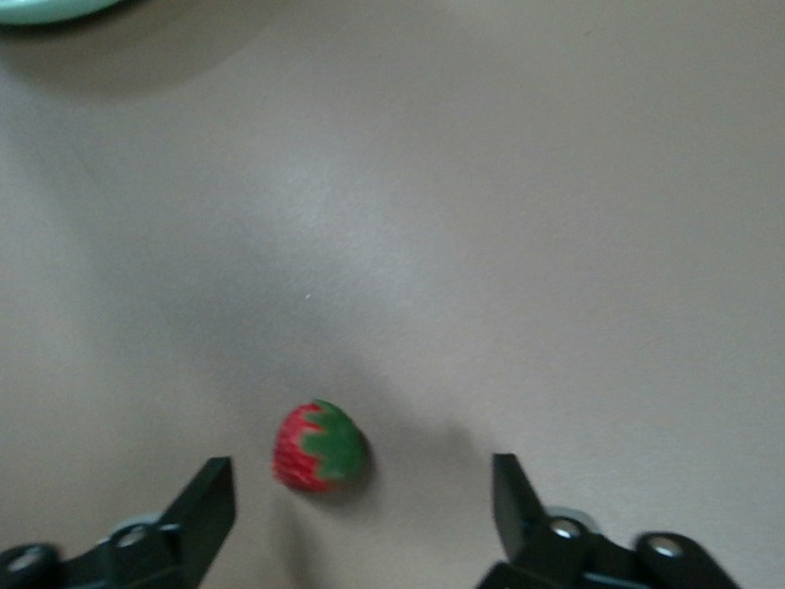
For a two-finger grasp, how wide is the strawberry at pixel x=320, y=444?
I'd estimate 3.2cm.
